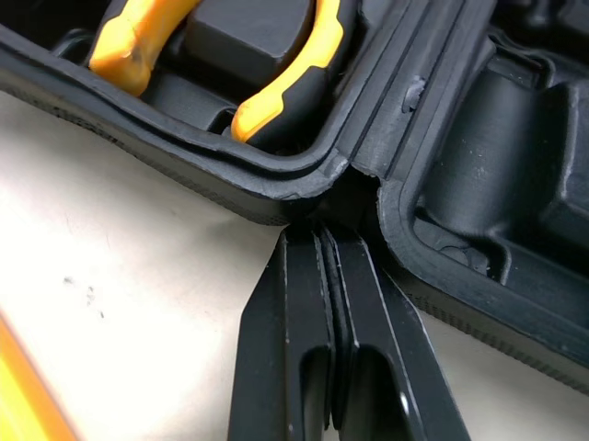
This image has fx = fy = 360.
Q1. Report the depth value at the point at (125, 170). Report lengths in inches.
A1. 4.1

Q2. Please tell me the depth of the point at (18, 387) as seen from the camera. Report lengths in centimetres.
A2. 8.0

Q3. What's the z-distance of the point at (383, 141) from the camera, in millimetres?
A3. 77

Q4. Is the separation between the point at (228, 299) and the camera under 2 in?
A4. No

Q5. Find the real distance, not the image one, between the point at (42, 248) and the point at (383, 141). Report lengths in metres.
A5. 0.092

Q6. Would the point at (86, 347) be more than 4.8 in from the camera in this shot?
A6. No

